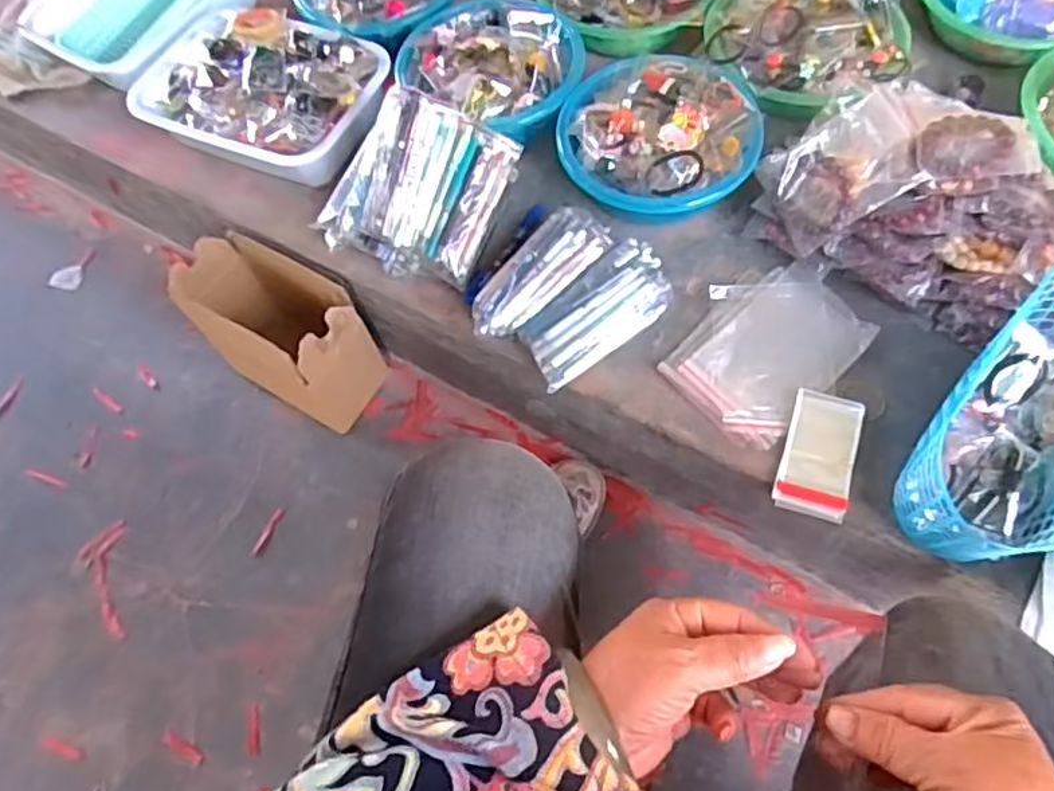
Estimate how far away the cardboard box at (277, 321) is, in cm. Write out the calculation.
Edge pixels: (173, 264), (380, 388)
Actual span ≈ 29.9 cm
Apparent span = √((380 − 173)² + (388 − 264)²) = 241 px
Focal length ≈ 750 px
Depth = focal length × actual span / apparent span = 750 × 29.9 / 241 = 93.0 cm
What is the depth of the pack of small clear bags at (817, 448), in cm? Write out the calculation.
Edge pixels: (835, 396), (804, 514)
Actual span ≈ 11.7 cm
Apparent span = √((835 − 804)² + (514 − 396)²) = 122 px
Depth = focal length × actual span / apparent span = 750 × 11.7 / 122 = 71.9 cm
